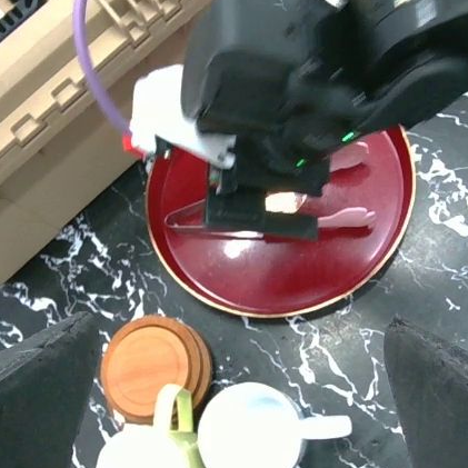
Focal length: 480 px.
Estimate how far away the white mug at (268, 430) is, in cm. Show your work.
Physical size ~ 8.1 cm
Opposite edges: (236, 384), (294, 467)
Size in pixels = sqrt((294 - 236)**2 + (467 - 384)**2) = 101 px
Depth = focal length * physical size / size in pixels = 480 * 8.1 / 101 = 38.5 cm
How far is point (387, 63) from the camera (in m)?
0.220
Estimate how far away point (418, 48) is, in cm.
21.2
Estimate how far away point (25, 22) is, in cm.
41.8
